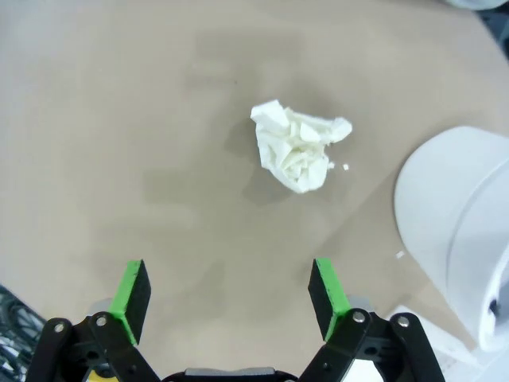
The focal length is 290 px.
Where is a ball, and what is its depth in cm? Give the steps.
Pixel: (298, 151)
Opposite edges: (284, 184), (303, 114)
Size in the image = √((303 − 284)² + (184 − 114)²) = 73 px
True size ≈ 5.2 cm
Distance = focal length × true size / size in the image = 290 × 5.2 / 73 = 20.7 cm
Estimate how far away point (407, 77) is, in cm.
20.3
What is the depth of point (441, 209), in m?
0.169
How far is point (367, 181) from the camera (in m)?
0.235
